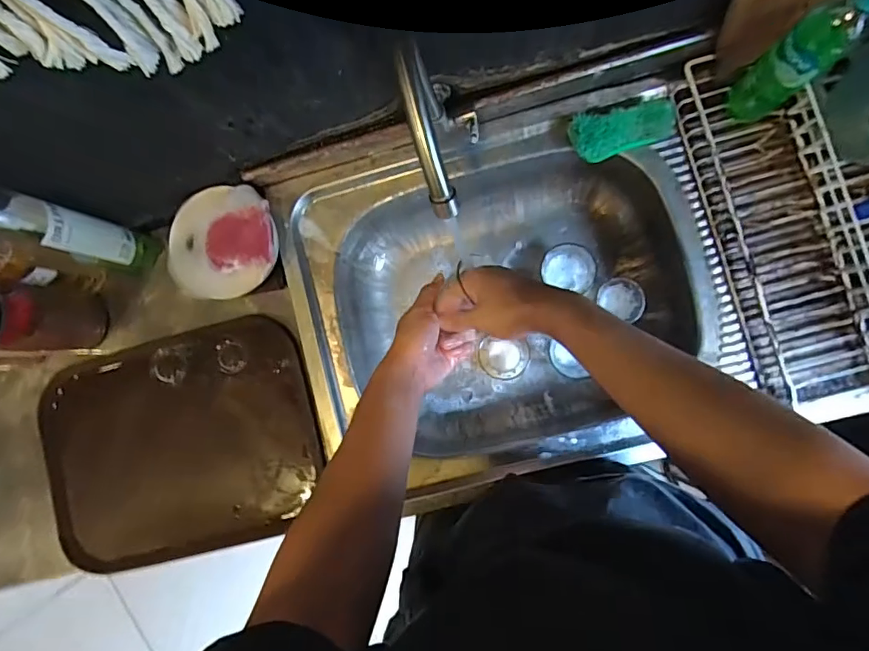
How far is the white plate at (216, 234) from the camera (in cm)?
67.3
